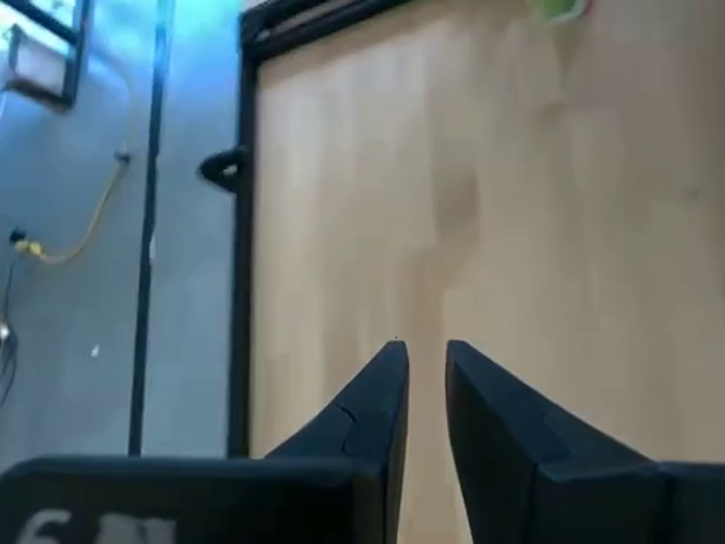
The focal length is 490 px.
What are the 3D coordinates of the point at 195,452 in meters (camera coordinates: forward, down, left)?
(1.650, 0.609, 0.561)

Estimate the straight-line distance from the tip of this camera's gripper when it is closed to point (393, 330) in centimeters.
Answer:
40.2

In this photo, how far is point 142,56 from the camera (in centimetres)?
238.5

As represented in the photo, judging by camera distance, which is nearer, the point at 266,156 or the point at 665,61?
the point at 665,61

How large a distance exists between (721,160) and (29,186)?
2989mm

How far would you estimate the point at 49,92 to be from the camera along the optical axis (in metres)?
2.512

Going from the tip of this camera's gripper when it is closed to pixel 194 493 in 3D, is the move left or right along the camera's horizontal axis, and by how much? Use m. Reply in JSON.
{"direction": "left", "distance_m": 0.026}

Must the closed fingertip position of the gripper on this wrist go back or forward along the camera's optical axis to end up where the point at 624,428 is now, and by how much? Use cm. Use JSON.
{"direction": "forward", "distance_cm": 28.1}

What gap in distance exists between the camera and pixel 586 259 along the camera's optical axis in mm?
434

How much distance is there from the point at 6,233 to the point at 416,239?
9.155 ft

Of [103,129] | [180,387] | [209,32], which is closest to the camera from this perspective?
[180,387]

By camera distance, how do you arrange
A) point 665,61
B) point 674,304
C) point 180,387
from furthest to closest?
point 180,387 > point 665,61 > point 674,304

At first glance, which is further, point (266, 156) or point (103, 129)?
point (103, 129)

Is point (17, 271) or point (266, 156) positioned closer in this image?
point (266, 156)

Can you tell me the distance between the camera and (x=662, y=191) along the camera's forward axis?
41.6cm

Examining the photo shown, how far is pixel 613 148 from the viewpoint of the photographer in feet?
1.454

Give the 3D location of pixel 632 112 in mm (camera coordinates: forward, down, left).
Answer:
(442, -147, -249)

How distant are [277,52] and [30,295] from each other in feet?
7.347

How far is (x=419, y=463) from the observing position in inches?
18.29

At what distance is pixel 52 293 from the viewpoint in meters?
2.263

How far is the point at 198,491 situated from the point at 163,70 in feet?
8.509

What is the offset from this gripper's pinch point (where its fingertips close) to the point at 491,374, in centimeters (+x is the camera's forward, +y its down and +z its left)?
(-2.3, -0.2, -1.0)

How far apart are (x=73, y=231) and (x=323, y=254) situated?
85.23 inches

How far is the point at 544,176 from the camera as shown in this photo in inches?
18.45

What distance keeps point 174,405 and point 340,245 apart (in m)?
1.440

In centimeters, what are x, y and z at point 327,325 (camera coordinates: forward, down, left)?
(54.7, 6.0, 3.9)

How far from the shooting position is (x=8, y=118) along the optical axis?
2851 mm
